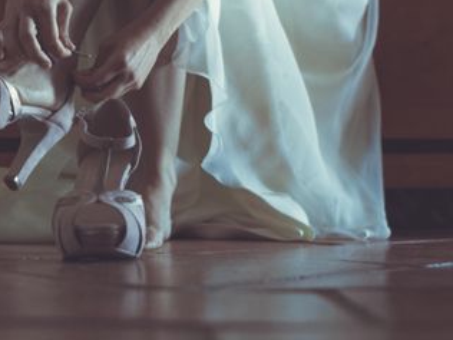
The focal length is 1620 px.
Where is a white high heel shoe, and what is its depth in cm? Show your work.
Pixel: (103, 190)
Endpoints: (95, 257), (113, 99)
Size in the image = √((113 - 95)² + (257 - 99)²) = 159 px
Physical size ≈ 19.9 cm
Depth = focal length · physical size / size in the image = 1620 · 19.9 / 159 = 202.8 cm
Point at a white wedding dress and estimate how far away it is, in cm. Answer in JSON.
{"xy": [228, 46], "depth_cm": 244.6}
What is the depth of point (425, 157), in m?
2.673
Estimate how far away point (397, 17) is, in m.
2.705
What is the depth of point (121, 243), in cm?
198.0
